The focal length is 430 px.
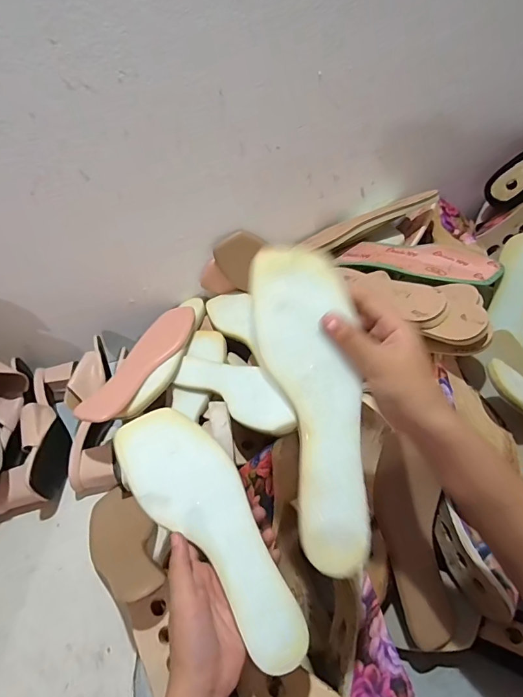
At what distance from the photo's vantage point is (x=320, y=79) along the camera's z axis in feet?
1.737

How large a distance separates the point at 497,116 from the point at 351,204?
0.854 ft

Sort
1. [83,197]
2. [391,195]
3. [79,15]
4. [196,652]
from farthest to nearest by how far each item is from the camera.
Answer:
[391,195], [83,197], [79,15], [196,652]

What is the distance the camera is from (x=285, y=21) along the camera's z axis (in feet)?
1.563

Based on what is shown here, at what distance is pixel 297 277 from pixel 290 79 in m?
0.328

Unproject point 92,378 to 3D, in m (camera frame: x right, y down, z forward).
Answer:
(-0.250, 0.046, 0.652)

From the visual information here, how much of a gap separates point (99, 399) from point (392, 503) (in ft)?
1.286

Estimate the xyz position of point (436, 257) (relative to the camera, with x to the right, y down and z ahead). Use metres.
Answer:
(0.233, -0.119, 0.554)

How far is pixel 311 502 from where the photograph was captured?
0.317 meters

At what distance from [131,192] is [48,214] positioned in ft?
0.358

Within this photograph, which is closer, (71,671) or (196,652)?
(196,652)

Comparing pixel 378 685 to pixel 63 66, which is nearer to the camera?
pixel 378 685

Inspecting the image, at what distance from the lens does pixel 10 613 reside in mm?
533

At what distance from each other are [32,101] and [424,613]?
68.2cm

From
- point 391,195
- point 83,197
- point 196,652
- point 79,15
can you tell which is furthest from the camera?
point 391,195

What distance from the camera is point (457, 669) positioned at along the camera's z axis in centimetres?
45.8

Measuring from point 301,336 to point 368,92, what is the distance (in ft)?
1.348

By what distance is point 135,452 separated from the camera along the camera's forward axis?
389 millimetres

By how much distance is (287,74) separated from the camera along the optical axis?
51.6 centimetres

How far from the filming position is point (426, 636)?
42.9 cm

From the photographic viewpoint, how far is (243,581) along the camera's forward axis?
36.2 centimetres

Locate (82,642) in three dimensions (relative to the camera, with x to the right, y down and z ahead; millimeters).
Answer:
(-205, 341, 502)

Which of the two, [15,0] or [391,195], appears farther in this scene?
[391,195]
